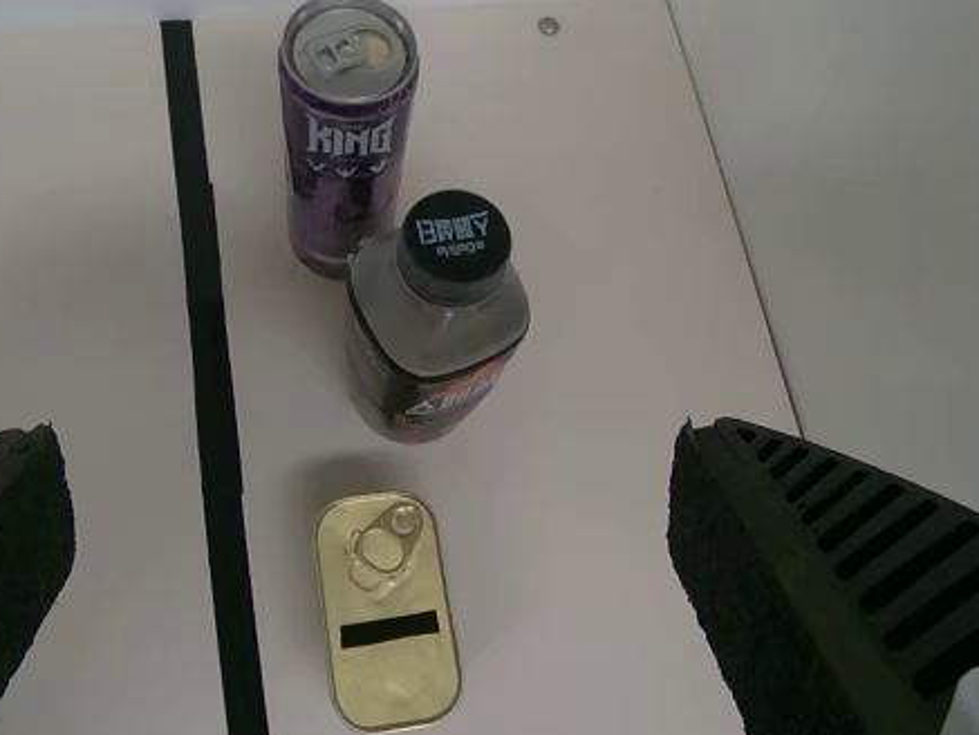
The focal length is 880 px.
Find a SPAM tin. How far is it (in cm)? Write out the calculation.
Position in the image: (388, 610)
Opposite edges: (369, 493), (403, 728)
Span in the image = √((403 − 369)² + (728 − 493)²) = 237 px
Actual span ≈ 10.1 cm
Distance = focal length × actual span / span in the image = 880 × 10.1 / 237 = 37.5 cm
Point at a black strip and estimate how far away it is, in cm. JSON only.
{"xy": [222, 460], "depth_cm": 44.2}
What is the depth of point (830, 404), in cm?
46.2
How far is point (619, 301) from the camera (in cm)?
49.9
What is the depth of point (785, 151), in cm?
47.5
